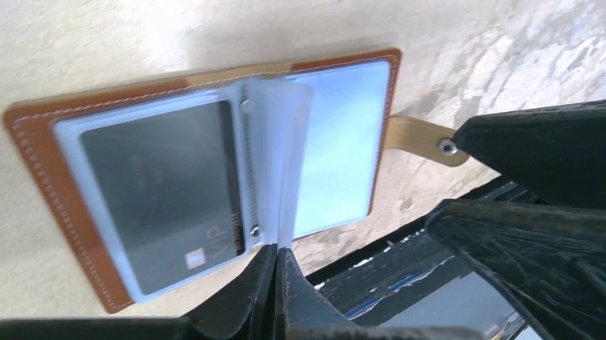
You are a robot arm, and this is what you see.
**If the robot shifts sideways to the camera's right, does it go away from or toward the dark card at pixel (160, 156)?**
away from

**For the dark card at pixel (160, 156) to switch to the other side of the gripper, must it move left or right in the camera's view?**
right

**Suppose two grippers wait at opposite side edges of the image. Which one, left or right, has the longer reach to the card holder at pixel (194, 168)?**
right

